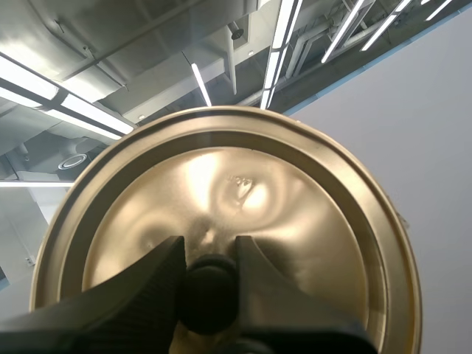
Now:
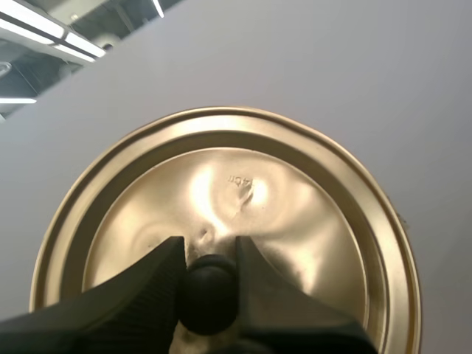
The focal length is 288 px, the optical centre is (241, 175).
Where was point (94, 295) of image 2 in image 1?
on the gripper
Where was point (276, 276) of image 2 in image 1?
on the gripper
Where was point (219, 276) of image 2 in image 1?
on the gripper
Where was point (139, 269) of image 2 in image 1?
on the gripper
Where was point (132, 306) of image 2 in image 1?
on the gripper
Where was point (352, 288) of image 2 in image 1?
moved
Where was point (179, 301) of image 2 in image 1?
on the gripper
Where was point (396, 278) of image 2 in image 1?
moved
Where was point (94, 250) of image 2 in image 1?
moved
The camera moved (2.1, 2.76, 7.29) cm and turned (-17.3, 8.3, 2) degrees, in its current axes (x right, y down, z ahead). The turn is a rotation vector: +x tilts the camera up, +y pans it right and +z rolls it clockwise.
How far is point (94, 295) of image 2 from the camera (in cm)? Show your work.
Same point in image 1: it moves with the camera, so can't triangulate
Depth ≈ 7.1 cm
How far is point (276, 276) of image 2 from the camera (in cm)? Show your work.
Same point in image 1: it moves with the camera, so can't triangulate
Depth ≈ 8.3 cm
